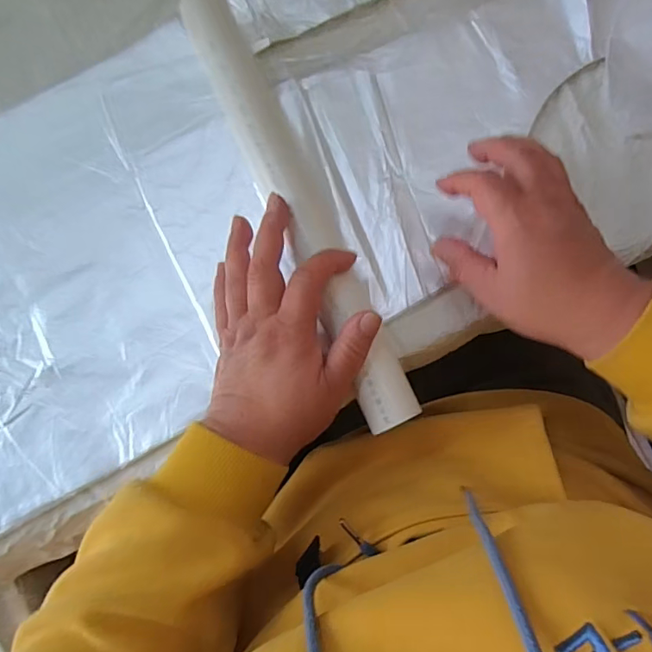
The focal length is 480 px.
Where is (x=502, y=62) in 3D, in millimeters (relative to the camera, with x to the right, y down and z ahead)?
(143, -209, 377)

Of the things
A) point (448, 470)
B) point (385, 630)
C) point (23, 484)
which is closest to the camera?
point (385, 630)

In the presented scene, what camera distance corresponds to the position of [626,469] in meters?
0.35

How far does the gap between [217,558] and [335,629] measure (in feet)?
0.28

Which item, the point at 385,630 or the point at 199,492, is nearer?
the point at 385,630

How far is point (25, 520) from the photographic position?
38.3 cm

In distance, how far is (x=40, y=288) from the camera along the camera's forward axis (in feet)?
1.36

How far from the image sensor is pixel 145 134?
0.41m

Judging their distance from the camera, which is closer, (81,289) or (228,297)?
(228,297)

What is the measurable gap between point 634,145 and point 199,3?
347 mm

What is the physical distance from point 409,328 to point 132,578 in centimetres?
23.4

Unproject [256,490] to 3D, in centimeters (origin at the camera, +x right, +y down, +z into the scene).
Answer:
(-4.1, 10.4, 30.4)

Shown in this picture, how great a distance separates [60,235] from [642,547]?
445 mm

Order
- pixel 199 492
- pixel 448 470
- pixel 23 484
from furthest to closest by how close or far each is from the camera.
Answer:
pixel 23 484
pixel 448 470
pixel 199 492

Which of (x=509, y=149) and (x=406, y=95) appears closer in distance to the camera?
(x=509, y=149)

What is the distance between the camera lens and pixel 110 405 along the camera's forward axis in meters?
0.39

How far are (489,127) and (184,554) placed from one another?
0.36 metres

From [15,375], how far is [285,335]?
0.23m

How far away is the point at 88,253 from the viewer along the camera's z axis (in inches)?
16.23

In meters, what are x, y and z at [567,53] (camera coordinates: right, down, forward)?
(0.194, -0.216, 0.369)

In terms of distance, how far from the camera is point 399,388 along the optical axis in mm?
326

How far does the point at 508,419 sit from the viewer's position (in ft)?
1.15

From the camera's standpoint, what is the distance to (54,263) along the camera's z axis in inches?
16.29
